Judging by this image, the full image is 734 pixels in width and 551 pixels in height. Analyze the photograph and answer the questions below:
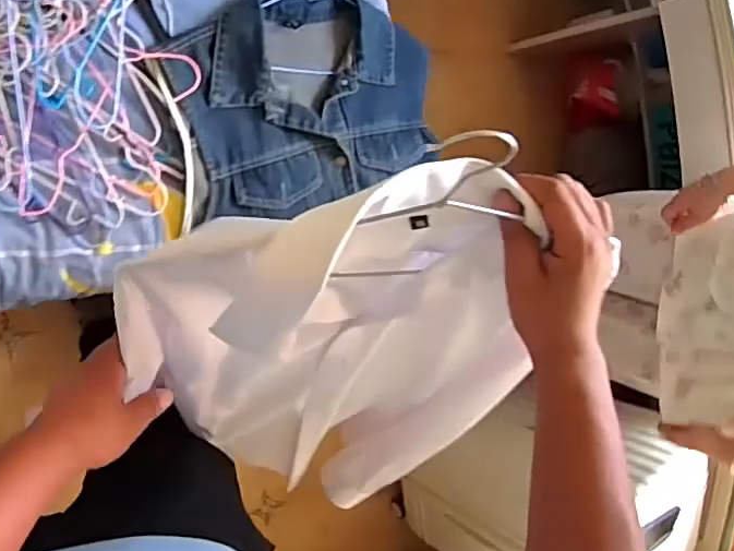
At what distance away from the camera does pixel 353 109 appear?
3.209 ft

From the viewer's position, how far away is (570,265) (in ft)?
1.462

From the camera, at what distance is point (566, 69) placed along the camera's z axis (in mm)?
1867

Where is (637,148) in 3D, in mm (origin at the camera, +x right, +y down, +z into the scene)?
(843, -352, 1897)

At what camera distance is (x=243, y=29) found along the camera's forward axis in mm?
846

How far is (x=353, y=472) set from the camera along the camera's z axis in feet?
3.184

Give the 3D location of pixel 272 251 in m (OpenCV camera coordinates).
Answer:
(-0.058, -0.015, 0.411)

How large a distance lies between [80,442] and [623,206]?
3.332ft

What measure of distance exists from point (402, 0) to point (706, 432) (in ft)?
4.154

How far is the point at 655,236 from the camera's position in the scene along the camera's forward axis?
109.0 centimetres

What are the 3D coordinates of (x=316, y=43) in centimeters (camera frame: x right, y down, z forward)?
(-6.0, -33.0, 93.1)

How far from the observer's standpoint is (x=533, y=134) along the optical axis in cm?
207.2

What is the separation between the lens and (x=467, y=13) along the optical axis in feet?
5.765

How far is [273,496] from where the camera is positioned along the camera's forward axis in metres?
1.509
